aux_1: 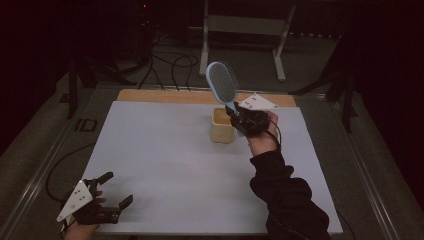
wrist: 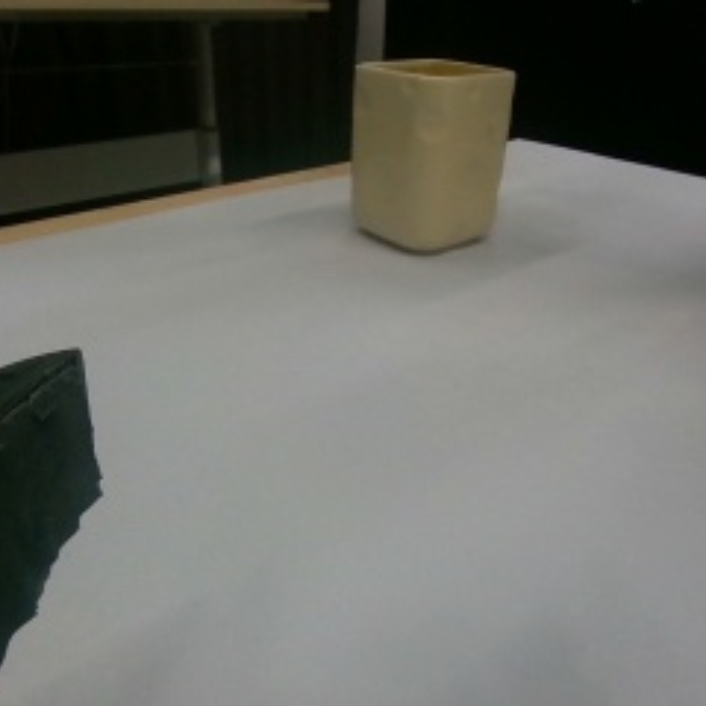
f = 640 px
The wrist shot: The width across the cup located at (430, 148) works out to 0.10 meters.
